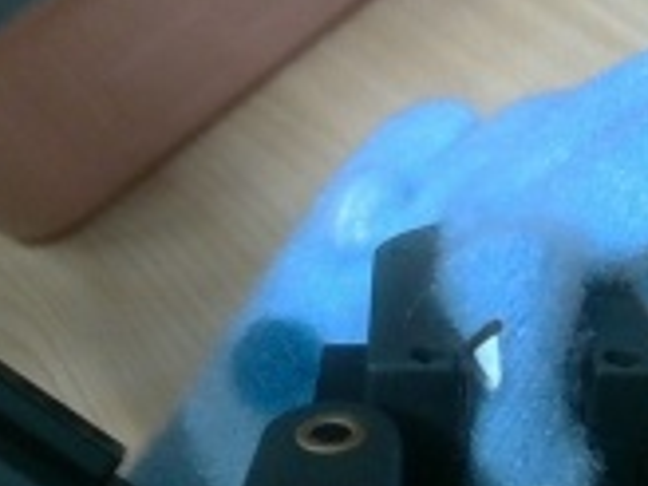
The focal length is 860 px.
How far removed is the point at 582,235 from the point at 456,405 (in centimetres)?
2.6

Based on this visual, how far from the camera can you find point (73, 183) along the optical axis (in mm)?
275

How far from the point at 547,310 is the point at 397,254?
21mm

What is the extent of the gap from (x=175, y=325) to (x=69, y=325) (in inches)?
1.47

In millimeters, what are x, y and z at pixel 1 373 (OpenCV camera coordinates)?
(-35, 14, 97)

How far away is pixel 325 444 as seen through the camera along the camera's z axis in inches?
2.76

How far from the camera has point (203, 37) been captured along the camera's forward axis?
0.892 ft

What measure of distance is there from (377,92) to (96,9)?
87 millimetres

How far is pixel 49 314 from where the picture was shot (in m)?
0.272

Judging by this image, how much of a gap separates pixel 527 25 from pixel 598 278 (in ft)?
0.648

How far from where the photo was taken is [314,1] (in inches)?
11.38

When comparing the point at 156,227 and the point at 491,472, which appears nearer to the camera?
the point at 491,472

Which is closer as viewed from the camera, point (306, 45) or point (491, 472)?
point (491, 472)

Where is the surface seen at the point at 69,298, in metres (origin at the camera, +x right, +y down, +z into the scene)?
(-0.078, 0.017, 0.273)

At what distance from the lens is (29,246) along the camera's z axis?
0.293 m

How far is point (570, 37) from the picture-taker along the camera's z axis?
0.260 meters

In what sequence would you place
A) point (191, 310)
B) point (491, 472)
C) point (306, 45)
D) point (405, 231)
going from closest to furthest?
1. point (491, 472)
2. point (405, 231)
3. point (191, 310)
4. point (306, 45)

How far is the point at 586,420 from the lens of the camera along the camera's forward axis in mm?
77

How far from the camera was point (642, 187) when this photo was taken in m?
0.090

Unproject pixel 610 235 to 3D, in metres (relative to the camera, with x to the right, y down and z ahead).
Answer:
(0.031, -0.001, 0.091)

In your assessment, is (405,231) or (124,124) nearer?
(405,231)

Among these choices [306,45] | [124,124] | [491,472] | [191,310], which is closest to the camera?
[491,472]

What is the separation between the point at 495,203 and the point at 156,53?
7.21 inches
